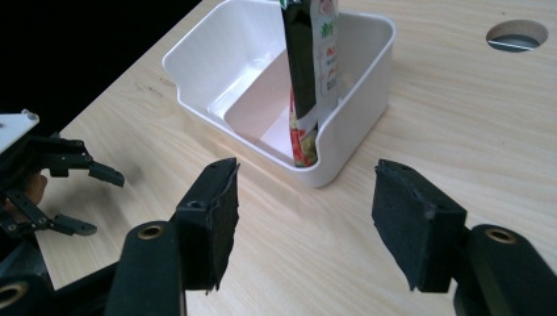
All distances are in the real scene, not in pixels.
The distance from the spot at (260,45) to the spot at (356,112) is 21.2 centimeters.
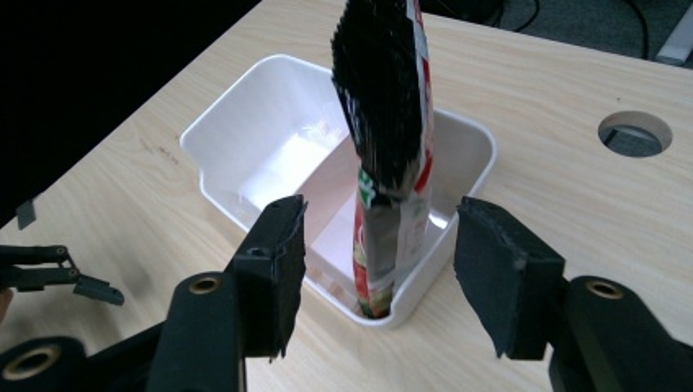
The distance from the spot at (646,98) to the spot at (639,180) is 8.4 centimeters.
